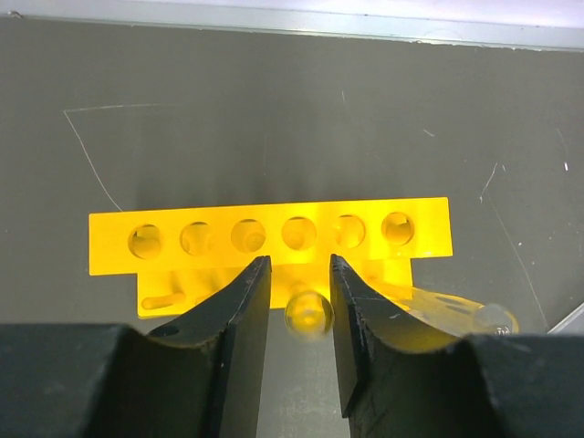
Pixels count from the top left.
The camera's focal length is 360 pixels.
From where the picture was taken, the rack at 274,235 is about 22 centimetres away.
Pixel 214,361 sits 6 centimetres from the camera.
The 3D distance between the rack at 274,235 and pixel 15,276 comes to 24 centimetres.
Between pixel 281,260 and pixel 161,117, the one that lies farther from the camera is pixel 161,117.
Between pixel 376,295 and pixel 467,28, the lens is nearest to pixel 376,295.
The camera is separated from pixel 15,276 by 30 centimetres.
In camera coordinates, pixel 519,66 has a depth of 35 centimetres.
